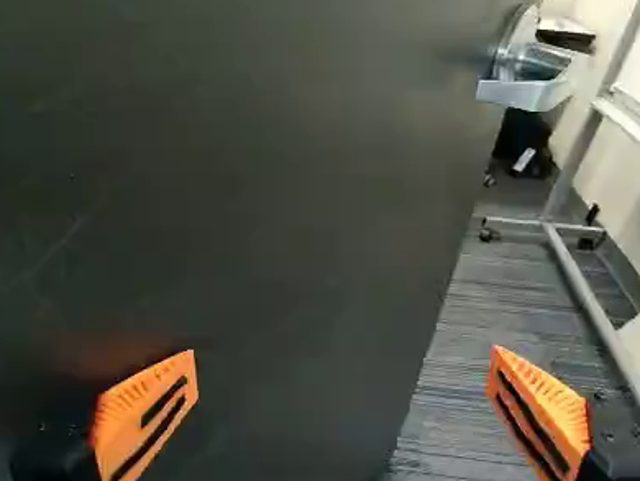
Find the distance between the spot at pixel column 611, row 353 and the camera. I need it in centimeters.
About 131 cm.

What's the camera's distance to the spot at pixel column 416, row 478? I need it in centimeters.
About 98 cm.

whats closer to the camera the spot at pixel column 481, row 263 or the spot at pixel column 386, row 467
The spot at pixel column 386, row 467.

Quick one: depth of the spot at pixel column 463, row 316? I need it in centimeters.
About 145 cm.

